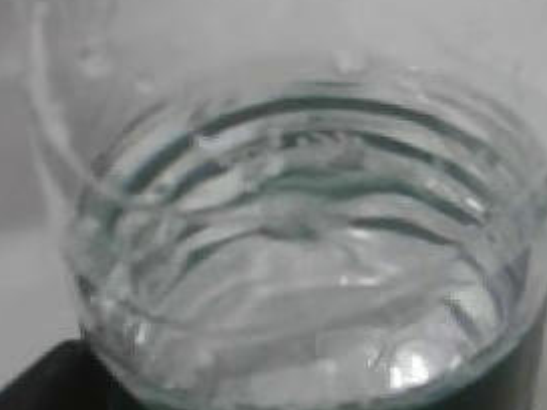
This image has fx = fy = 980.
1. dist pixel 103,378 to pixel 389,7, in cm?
22cm.
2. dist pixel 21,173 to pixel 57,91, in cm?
4cm.
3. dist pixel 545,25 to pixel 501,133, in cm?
6cm.
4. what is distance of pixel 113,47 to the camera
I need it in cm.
31cm.
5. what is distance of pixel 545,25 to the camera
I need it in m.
0.30m.
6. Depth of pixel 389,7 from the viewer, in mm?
316mm.
